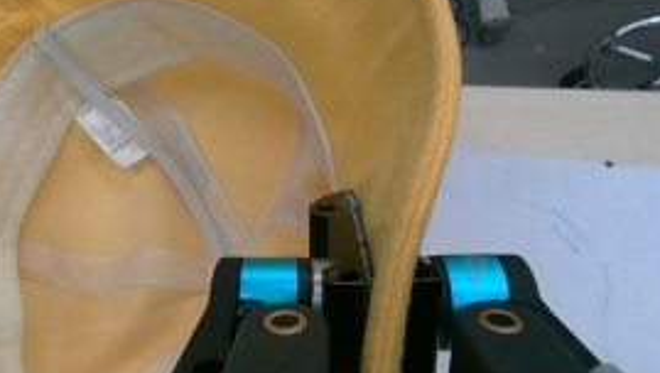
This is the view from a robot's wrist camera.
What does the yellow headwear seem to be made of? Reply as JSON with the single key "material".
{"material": "fabric"}

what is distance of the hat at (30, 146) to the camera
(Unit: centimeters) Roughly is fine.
19 cm

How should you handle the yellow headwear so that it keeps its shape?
Hold it gently by its brim and avoid crushing the soft crown.

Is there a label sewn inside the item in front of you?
Yes, a white one.

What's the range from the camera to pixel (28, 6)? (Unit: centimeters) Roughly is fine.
18 cm

